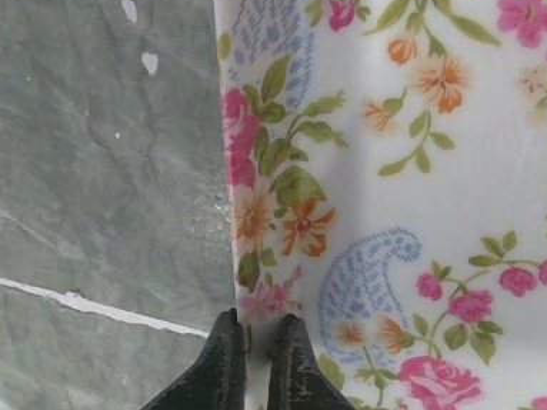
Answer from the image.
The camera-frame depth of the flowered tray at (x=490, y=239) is 12.8 centimeters.
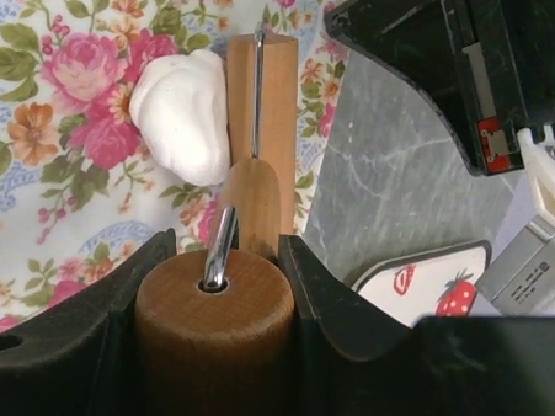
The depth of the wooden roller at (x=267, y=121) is 23.1 centimeters.
